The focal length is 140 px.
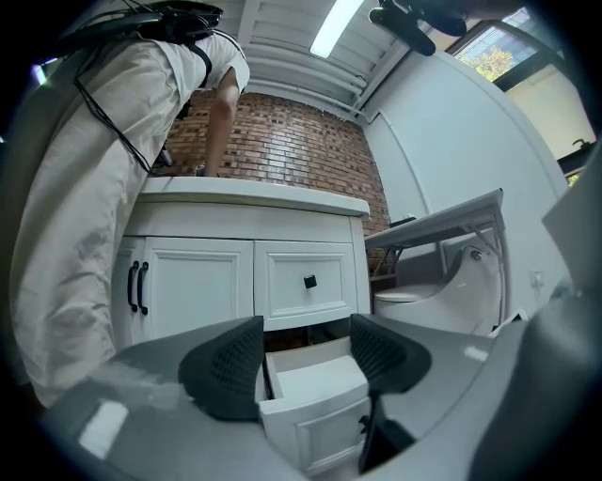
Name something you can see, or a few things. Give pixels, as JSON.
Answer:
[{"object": "drawer", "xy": [315, 381]}]

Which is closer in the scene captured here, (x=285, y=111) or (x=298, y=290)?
(x=298, y=290)

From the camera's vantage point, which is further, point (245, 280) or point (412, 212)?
point (412, 212)

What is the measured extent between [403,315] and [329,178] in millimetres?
1000

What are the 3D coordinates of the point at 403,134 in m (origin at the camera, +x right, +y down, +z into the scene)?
(0.934, -0.995, 0.961)

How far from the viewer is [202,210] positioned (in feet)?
1.006

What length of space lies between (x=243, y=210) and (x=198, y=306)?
0.829 feet

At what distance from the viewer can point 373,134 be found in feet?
4.177

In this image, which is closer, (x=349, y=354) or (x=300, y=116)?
(x=349, y=354)

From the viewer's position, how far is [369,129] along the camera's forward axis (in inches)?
51.97

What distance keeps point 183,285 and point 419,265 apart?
4.227 feet

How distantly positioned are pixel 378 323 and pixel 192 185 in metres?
0.409

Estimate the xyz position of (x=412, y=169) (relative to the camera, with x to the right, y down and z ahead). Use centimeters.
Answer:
(91.1, -60.5, 93.4)

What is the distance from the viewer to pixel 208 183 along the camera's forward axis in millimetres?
288

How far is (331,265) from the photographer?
1.270ft

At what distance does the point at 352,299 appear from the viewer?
38.2 cm

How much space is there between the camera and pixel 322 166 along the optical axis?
1043 millimetres

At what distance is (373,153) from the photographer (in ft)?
4.272
